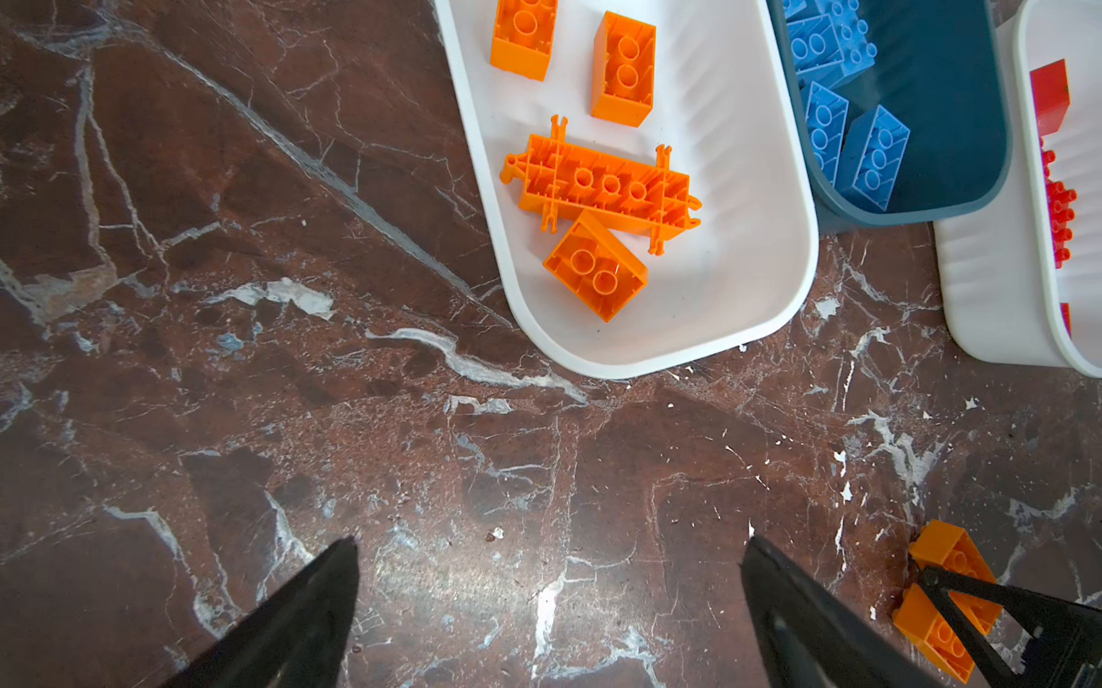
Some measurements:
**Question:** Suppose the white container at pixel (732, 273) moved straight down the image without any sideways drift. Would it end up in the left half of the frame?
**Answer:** No.

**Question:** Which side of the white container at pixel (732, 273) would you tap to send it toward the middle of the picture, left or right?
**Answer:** Right.

